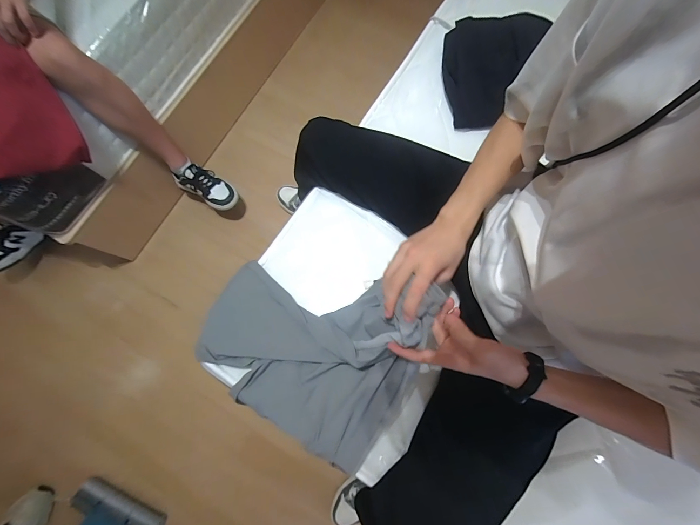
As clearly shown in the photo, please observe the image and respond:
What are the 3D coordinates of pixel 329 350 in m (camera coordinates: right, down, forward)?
(-0.035, 0.151, 0.523)

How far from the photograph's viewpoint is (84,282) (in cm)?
113.5

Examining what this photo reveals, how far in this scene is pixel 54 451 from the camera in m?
0.959

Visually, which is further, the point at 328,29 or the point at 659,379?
the point at 328,29

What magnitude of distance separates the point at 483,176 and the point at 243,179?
1007mm

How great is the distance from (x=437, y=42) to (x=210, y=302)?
3.341 feet

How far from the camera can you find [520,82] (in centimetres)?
38.4

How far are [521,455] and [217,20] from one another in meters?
1.508

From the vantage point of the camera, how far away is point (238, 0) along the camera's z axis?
3.564 feet

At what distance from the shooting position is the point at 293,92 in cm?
134.1

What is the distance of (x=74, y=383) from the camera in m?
1.012

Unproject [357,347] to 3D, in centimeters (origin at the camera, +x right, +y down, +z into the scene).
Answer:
(1.2, 13.8, 49.3)

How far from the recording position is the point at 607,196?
10.29 inches

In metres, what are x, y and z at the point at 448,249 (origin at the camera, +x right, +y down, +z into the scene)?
(0.134, -0.018, 0.411)

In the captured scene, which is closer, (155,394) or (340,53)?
(155,394)

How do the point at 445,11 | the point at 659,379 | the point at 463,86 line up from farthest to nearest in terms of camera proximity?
the point at 445,11 → the point at 463,86 → the point at 659,379

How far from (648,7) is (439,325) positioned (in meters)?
0.338

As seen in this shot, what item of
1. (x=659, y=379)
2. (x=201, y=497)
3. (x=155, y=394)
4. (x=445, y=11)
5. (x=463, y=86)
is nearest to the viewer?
(x=659, y=379)

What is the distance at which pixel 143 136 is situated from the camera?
919 millimetres

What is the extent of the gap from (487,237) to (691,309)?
0.915 feet

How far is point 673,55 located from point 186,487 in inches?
52.09

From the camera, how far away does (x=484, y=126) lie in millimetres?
633

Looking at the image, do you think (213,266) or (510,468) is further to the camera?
(213,266)
